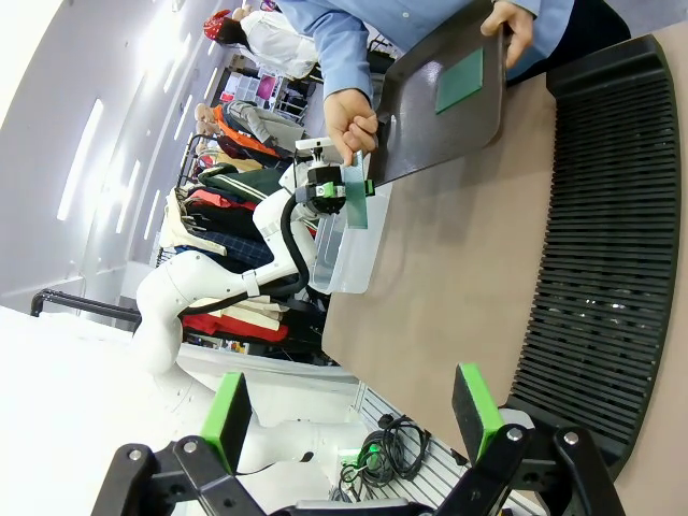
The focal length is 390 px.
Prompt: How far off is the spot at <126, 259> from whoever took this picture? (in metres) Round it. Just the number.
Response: 5.9

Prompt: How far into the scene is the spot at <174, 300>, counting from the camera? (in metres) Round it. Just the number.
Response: 0.7

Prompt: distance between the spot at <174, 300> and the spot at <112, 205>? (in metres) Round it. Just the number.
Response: 4.7

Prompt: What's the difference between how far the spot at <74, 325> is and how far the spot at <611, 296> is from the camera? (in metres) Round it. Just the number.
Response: 1.5

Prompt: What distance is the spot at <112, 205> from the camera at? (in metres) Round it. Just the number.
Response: 4.4

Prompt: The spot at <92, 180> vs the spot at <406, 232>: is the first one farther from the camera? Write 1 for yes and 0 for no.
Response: 1

